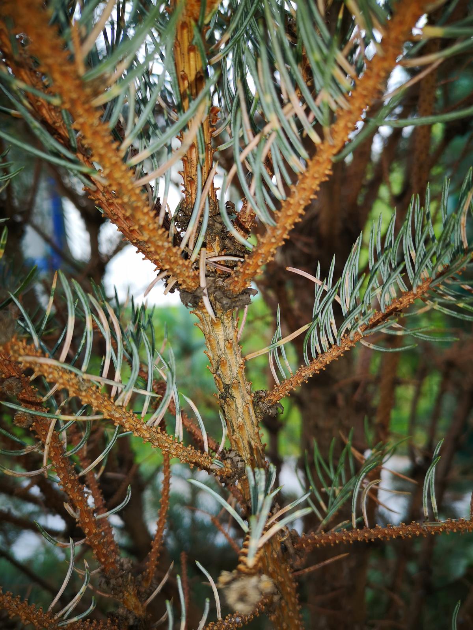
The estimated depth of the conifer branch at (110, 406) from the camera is 22.4 centimeters.
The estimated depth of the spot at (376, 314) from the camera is 25.6 centimeters.
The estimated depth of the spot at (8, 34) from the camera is 19.0 centimeters.
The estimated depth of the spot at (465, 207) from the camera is 23.2 centimeters.
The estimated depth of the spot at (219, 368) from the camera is 25.2 centimeters.
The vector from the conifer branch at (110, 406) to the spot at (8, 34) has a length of 12.9 centimeters.
